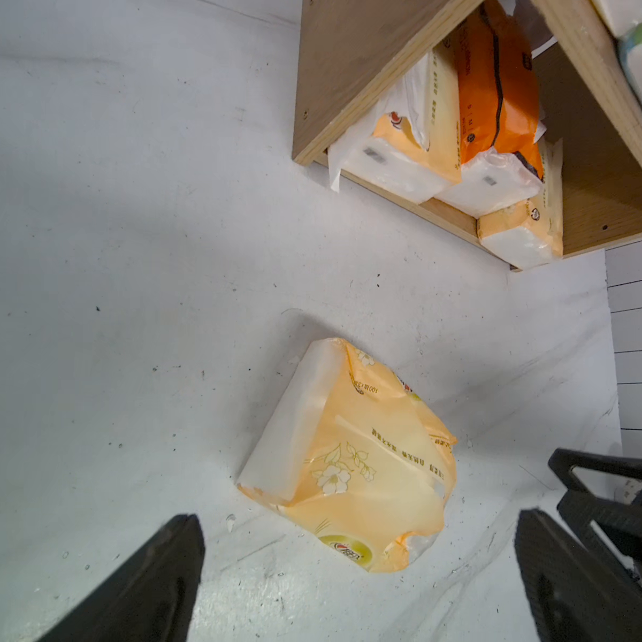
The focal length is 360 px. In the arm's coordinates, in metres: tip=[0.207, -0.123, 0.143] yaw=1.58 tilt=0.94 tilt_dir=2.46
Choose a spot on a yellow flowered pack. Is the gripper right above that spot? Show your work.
Yellow flowered pack: at (351, 464)
Where the gripper would land: (185, 464)
Gap right in the picture ≈ 0.059 m
Gap up in the picture ≈ 0.001 m
Picture right, in the arm's axes = (cos(yaw), sin(yaw)) = (cos(1.58), sin(1.58)) = (-0.009, 1.000)
Picture up, in the arm's axes = (-sin(yaw), cos(yaw)) = (-1.000, -0.009)
Move = gap right · picture right + gap up · picture up = 0.059 · (-0.009, 1.000) + 0.001 · (-1.000, -0.009) = (-0.002, 0.059) m
New position = tip + move = (0.207, -0.123) + (-0.002, 0.059) = (0.205, -0.064) m
Length of the move = √((-0.002)² + 0.059²) = 0.059 m
Lined up (within 0.02 m)? 0.059 ≥ 0.02, so no
